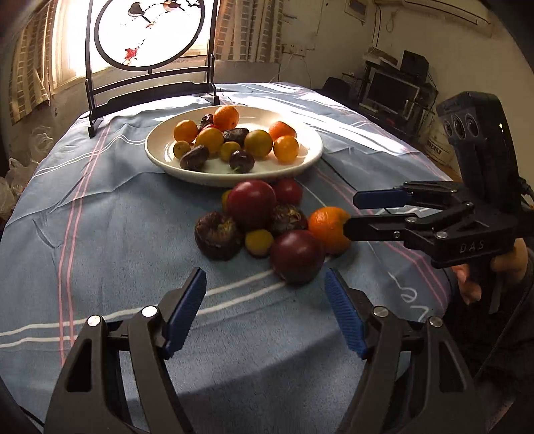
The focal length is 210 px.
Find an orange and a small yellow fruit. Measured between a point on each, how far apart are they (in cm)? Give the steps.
Orange: pixel (325, 223), depth: about 16.4 cm
Small yellow fruit: pixel (258, 241), depth: about 16.1 cm
Offset across the image: about 5.6 cm
Depth offset = 16.4 - 16.1 = 0.3 cm
Total distance = sqrt(offset across the image^2 + depth offset^2) = sqrt(5.6^2 + 0.3^2) = 5.6 cm
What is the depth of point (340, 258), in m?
0.169
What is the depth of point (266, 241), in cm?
16.1
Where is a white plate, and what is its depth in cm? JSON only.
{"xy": [158, 151], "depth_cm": 24.6}
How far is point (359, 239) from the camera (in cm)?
13.5
